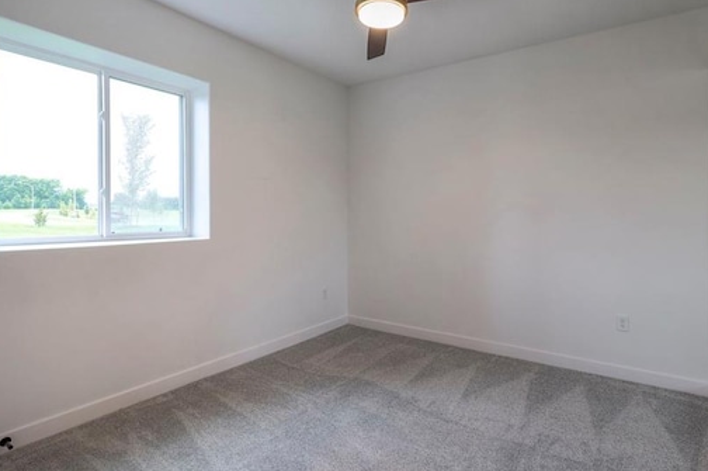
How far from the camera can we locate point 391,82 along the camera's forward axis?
3.79m

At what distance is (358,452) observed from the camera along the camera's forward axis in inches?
77.9

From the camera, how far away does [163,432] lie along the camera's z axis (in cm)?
224

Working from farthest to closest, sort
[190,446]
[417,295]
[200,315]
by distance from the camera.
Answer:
[417,295], [200,315], [190,446]

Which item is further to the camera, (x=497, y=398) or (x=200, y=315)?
(x=200, y=315)

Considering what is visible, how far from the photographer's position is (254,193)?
3255 mm

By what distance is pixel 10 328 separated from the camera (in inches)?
83.3

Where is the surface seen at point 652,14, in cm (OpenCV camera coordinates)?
(206, -152, 240)

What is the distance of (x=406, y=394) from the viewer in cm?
258

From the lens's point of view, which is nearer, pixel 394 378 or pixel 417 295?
pixel 394 378

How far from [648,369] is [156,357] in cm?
345

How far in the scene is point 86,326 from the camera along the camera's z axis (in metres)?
2.37

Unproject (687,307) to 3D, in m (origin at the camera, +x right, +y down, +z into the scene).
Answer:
(2.30, 0.49, 2.40)

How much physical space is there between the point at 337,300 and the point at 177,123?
2249mm

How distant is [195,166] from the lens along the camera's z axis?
3.01 metres

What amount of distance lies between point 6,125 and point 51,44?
1.72 feet

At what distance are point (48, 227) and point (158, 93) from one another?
118 cm

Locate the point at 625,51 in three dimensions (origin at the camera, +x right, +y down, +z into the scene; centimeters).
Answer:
(199, -134, 256)

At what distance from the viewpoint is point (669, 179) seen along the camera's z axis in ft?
7.94

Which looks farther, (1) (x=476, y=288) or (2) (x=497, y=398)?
(1) (x=476, y=288)

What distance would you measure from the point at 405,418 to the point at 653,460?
1291 mm

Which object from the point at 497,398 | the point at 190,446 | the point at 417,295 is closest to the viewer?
the point at 190,446

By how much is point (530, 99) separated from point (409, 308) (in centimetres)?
221
